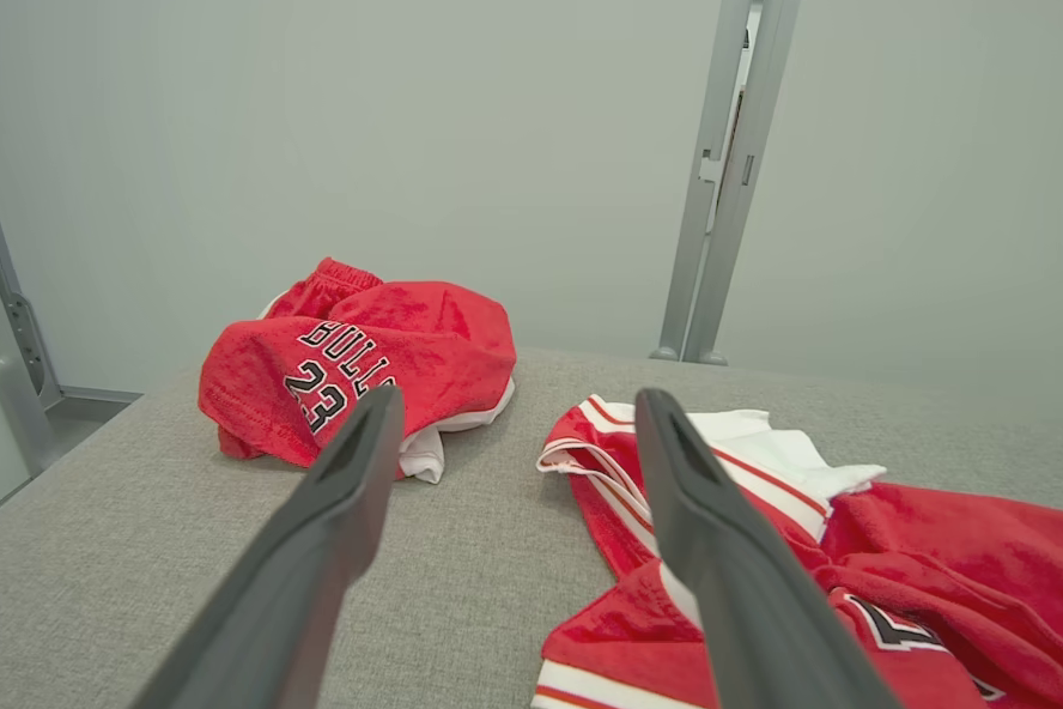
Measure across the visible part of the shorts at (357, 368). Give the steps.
Actual span ~ 17.5 cm
Edges: (211, 349), (513, 390)
Span in the image = sqrt((513 - 211)**2 + (390 - 349)**2) = 305 px
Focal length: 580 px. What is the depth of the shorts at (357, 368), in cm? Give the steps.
Distance = focal length * actual span / span in the image = 580 * 17.5 / 305 = 33.3 cm
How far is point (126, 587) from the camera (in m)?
0.266
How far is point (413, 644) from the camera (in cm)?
24.3
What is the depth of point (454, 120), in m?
0.710
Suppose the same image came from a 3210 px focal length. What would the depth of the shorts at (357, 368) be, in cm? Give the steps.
Distance = focal length * actual span / span in the image = 3210 * 17.5 / 305 = 184.2 cm
